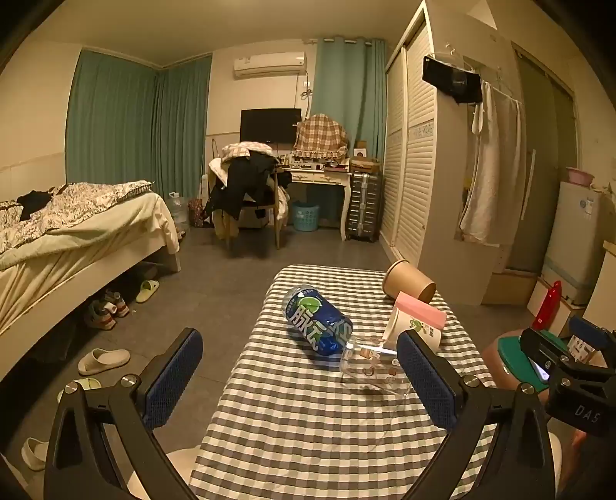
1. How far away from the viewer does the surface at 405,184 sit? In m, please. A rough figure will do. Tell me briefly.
From where the picture was taken, the surface at 405,184 is about 1.7 m away.
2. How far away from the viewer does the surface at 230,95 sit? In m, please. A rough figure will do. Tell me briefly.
From where the picture was taken, the surface at 230,95 is about 2.3 m away.
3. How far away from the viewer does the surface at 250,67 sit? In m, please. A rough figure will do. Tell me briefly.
From where the picture was taken, the surface at 250,67 is about 2.0 m away.
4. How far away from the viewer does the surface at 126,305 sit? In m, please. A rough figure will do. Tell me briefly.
From where the picture was taken, the surface at 126,305 is about 1.1 m away.
